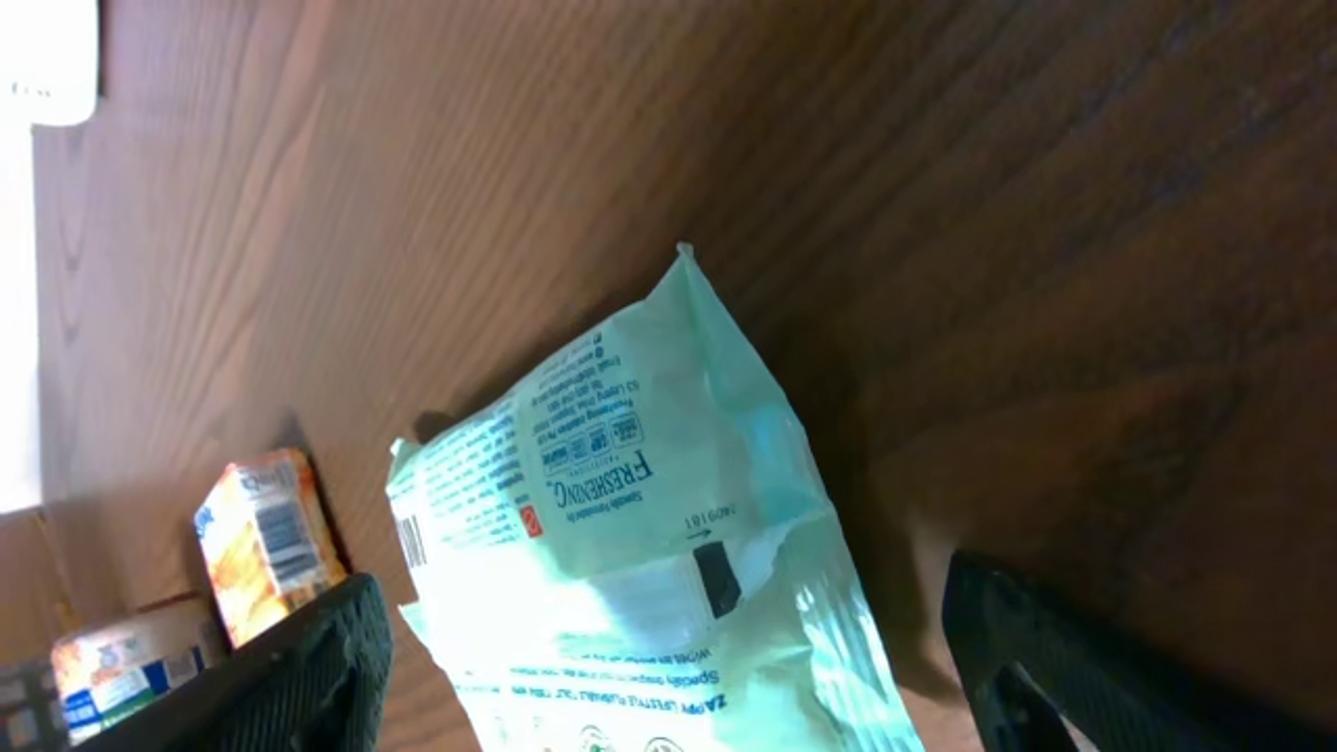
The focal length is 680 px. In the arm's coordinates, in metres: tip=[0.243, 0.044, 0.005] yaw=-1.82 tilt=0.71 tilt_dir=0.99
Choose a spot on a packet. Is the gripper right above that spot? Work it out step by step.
Packet: pixel (629, 523)
Spot straight below the gripper: (678, 609)
Offset right in the picture ≈ -0.010 m
Offset up in the picture ≈ 0.011 m
Picture right, in the arm's axes = (cos(yaw), sin(yaw)) = (cos(-1.82), sin(-1.82)) = (-0.247, -0.969)
Picture up, in the arm's axes = (-sin(yaw), cos(yaw)) = (0.969, -0.247)
Move = offset right * picture right + offset up * picture up = -0.010 * (-0.247, -0.969) + 0.011 * (0.969, -0.247) = (0.013, 0.007) m
New position = tip + move = (0.243, 0.044) + (0.013, 0.007) = (0.256, 0.051) m
Length of the move = sqrt(0.013^2 + 0.007^2) = 0.015 m
Lined up (within 0.02 m)? 0.015 < 0.02, so yes
